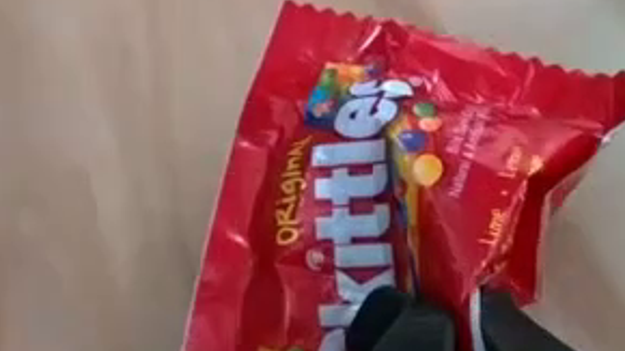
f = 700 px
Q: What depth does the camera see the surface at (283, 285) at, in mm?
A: About 111 millimeters
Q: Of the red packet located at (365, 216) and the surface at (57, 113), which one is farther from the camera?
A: The surface at (57, 113)
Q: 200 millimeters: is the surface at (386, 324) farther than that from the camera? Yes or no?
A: No
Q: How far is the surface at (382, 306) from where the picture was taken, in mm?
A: About 104 millimeters
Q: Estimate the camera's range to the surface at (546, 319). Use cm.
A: About 12.8 centimeters
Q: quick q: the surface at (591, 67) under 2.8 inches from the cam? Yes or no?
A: No
